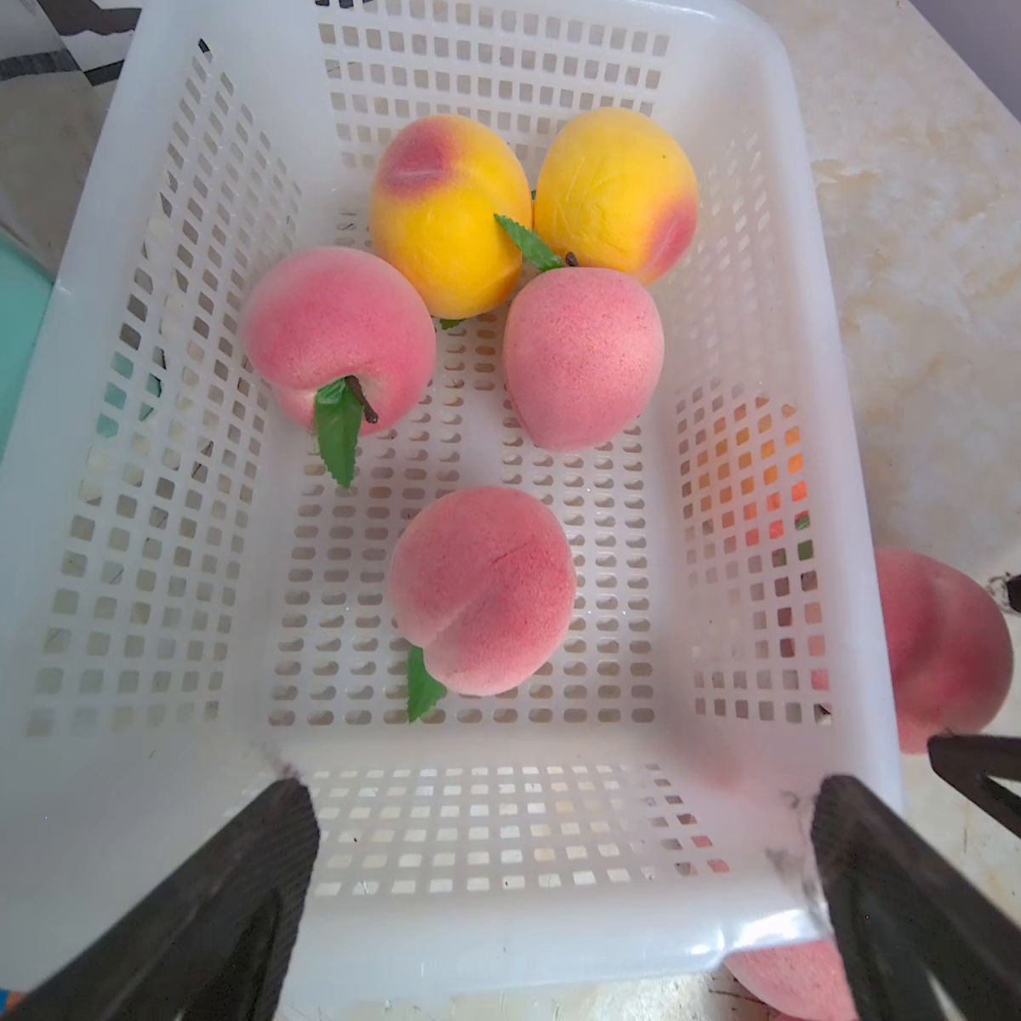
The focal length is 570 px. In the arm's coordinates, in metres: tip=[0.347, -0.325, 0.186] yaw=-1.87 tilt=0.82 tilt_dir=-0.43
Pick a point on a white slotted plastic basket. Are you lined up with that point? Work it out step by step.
White slotted plastic basket: pixel (565, 835)
Spot straight below the gripper: (507, 754)
Gap right in the image ~ 0.016 m
Gap up in the image ~ -0.019 m
Image right, in the arm's axes = (cos(yaw), sin(yaw)) = (cos(-1.87), sin(-1.87)) = (-0.295, -0.956)
Image up, in the arm's axes = (-sin(yaw), cos(yaw)) = (0.956, -0.295)
Move = gap right * image right + gap up * image up = 0.016 * (-0.295, -0.956) + (-0.019) * (0.956, -0.295) = (-0.023, -0.010) m
Goal = tip + move = (0.347, -0.325) + (-0.023, -0.010) = (0.324, -0.335) m
Length of the move = sqrt((-0.023)**2 + (-0.010)**2) = 0.025 m
Lined up (within 0.02 m)? 0.025 >= 0.02, so no
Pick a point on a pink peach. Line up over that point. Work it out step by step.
Pink peach: pixel (480, 572)
Spot straight below the gripper: (507, 754)
Gap right in the image ~ -0.013 m
Gap up in the image ~ 0.057 m
Image right, in the arm's axes = (cos(yaw), sin(yaw)) = (cos(-1.87), sin(-1.87)) = (-0.295, -0.956)
Image up, in the arm's axes = (-sin(yaw), cos(yaw)) = (0.956, -0.295)
Move = gap right * image right + gap up * image up = -0.013 * (-0.295, -0.956) + 0.057 * (0.956, -0.295) = (0.058, -0.004) m
Goal = tip + move = (0.347, -0.325) + (0.058, -0.004) = (0.405, -0.329) m
Length of the move = sqrt(0.058**2 + (-0.004)**2) = 0.058 m
Lined up before moving (within 0.02 m)? 0.058 >= 0.02, so no
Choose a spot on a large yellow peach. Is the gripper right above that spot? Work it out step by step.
Large yellow peach: pixel (452, 179)
Spot straight below the gripper: (507, 754)
Gap right in the image ~ -0.031 m
Gap up in the image ~ 0.213 m
Image right, in the arm's axes = (cos(yaw), sin(yaw)) = (cos(-1.87), sin(-1.87)) = (-0.295, -0.956)
Image up, in the arm's axes = (-sin(yaw), cos(yaw)) = (0.956, -0.295)
Move = gap right * image right + gap up * image up = -0.031 * (-0.295, -0.956) + 0.213 * (0.956, -0.295) = (0.213, -0.033) m
Goal = tip + move = (0.347, -0.325) + (0.213, -0.033) = (0.560, -0.358) m
Length of the move = sqrt(0.213**2 + (-0.033)**2) = 0.216 m
Lined up (within 0.02 m)? 0.216 >= 0.02, so no
